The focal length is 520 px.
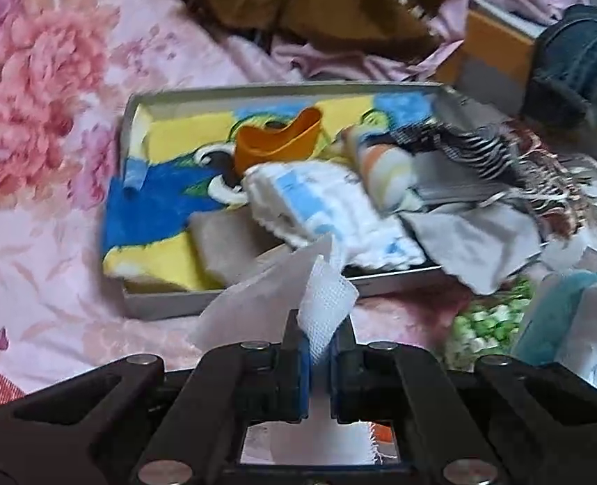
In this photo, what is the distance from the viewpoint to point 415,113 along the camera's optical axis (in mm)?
572

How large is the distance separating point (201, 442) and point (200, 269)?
344 millimetres

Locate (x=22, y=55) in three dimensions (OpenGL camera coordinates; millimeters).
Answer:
(-307, 199, -488)

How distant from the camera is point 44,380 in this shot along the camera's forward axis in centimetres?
29.7

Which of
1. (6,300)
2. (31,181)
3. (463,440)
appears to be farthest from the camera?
(31,181)

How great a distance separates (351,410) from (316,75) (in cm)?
58.9

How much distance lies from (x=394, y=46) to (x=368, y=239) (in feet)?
1.065

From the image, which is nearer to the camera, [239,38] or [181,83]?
[181,83]

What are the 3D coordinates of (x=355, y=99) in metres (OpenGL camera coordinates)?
(0.064, 0.160, -0.569)

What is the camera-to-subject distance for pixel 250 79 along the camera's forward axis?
61.4 cm

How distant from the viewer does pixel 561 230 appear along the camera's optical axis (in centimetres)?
47.0

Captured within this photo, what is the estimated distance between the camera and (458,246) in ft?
1.322

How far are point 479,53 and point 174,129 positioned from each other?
417mm

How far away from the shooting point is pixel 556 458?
6.2 centimetres

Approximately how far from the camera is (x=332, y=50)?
24.00 inches

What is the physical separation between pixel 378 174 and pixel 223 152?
0.184m

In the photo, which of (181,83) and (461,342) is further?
(181,83)

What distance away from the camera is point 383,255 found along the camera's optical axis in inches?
15.21

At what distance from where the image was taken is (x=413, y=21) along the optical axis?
571 mm

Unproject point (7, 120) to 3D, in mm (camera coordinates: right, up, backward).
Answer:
(-299, 118, -461)

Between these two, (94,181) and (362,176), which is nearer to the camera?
(362,176)

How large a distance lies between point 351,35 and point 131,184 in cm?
33.1

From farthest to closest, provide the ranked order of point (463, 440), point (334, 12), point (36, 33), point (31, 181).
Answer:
point (334, 12) → point (36, 33) → point (31, 181) → point (463, 440)
